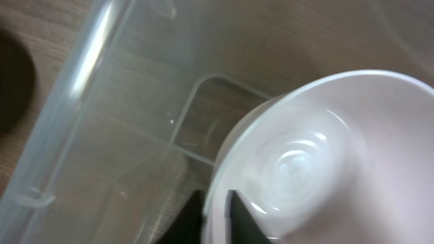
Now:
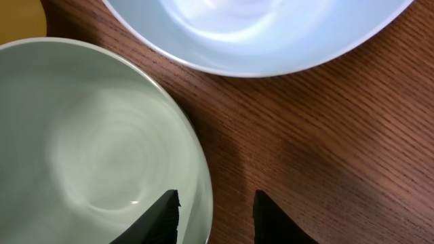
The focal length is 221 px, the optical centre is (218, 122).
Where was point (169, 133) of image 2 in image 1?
out of view
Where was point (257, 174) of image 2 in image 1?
out of view
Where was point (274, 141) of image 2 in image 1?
out of view
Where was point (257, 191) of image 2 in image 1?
on the gripper
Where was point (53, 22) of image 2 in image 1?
out of view
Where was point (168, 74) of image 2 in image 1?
out of view
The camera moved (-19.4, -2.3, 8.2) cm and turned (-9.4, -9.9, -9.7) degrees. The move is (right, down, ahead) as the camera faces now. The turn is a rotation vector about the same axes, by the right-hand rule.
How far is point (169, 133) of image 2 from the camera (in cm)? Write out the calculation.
Match in image 1: out of view, so can't triangulate
Depth: about 12.7 cm
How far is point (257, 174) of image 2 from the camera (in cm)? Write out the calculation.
Match in image 1: out of view, so can't triangulate
Depth: about 12.7 cm
